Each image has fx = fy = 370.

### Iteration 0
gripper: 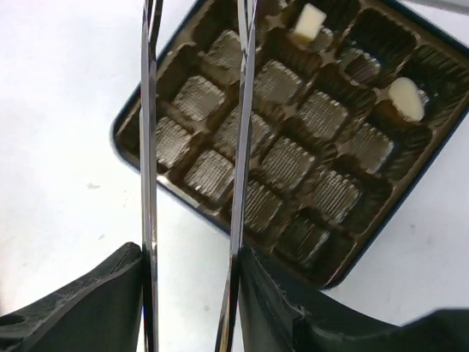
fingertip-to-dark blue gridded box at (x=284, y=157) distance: 16.6 cm

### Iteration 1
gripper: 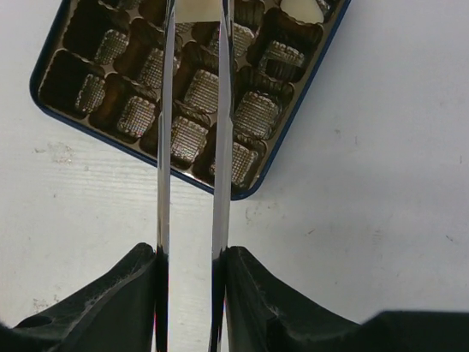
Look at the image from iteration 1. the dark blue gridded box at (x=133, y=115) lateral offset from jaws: left 5.1 cm
